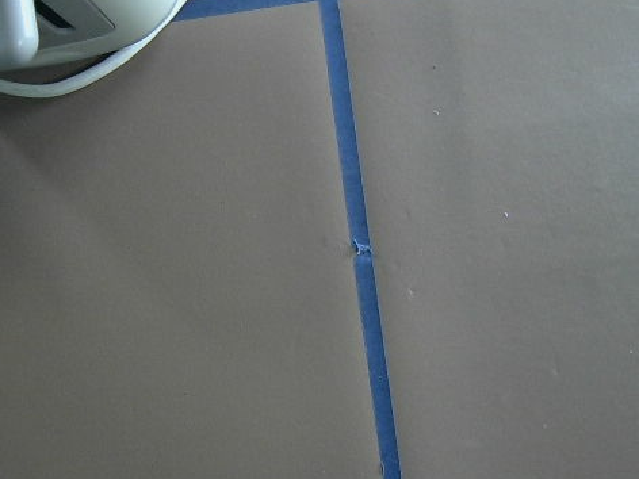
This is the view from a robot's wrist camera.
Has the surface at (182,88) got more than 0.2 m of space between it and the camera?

Yes

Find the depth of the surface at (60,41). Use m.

0.276

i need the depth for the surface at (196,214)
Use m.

0.330

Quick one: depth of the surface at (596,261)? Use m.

0.333

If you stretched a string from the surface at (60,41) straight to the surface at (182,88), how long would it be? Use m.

0.068

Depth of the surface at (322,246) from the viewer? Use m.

0.331

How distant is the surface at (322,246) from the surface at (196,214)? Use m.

0.068

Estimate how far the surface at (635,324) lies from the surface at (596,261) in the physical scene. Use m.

0.039

